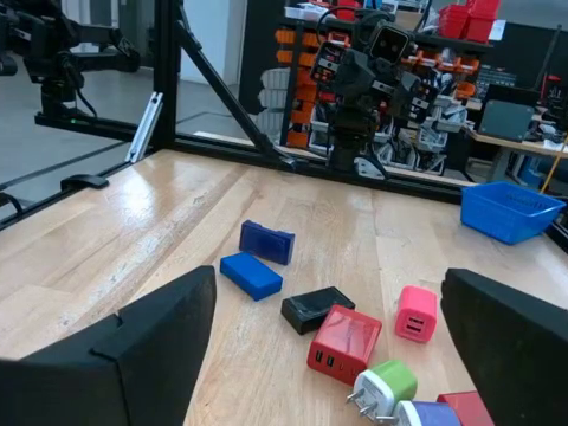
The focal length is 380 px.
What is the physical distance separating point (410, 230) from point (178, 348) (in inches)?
21.29

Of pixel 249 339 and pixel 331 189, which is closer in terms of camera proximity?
pixel 249 339

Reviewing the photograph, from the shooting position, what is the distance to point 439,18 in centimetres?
184.0

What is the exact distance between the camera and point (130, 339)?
63 mm

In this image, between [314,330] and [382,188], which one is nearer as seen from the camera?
[314,330]

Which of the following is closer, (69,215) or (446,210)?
(69,215)

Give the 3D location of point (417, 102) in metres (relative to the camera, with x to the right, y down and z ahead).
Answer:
(0.194, -0.161, 0.553)

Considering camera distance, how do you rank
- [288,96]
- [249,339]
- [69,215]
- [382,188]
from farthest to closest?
[288,96], [382,188], [69,215], [249,339]

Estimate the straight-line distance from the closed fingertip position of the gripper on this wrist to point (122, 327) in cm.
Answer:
5.8

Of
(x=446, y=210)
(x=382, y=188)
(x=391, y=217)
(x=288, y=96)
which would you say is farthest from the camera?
(x=288, y=96)

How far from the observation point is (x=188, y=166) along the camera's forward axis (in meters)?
0.70

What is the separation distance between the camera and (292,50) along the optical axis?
240.4 cm

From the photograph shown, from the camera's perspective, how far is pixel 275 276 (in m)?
0.38

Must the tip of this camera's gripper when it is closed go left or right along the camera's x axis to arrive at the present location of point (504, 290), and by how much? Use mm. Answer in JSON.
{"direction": "right", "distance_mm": 37}

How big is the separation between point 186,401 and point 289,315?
26.5 cm

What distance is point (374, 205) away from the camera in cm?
65.0

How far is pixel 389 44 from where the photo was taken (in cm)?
54.1

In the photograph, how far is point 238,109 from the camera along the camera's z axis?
73.0 centimetres

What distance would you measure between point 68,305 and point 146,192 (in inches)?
10.50

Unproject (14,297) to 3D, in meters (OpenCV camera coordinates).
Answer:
(-0.231, 0.073, 0.328)

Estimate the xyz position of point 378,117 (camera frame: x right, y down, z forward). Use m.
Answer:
(0.168, -0.170, 0.682)

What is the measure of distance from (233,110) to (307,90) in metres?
1.91

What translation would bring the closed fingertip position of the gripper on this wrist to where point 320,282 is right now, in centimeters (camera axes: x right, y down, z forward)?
(2.7, 5.6, 30.6)

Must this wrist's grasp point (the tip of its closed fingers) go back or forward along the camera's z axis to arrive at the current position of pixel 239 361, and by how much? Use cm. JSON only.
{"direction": "forward", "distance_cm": 18.9}

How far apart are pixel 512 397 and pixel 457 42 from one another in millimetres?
2030

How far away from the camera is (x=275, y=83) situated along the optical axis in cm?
267.8

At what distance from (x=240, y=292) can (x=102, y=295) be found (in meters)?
0.13
